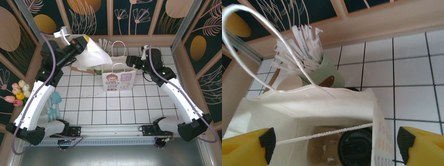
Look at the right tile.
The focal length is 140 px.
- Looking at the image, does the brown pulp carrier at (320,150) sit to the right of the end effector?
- no
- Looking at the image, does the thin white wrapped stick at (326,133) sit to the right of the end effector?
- no
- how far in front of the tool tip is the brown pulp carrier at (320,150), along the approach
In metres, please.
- 0.20 m
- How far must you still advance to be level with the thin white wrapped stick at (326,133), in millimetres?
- 125 mm
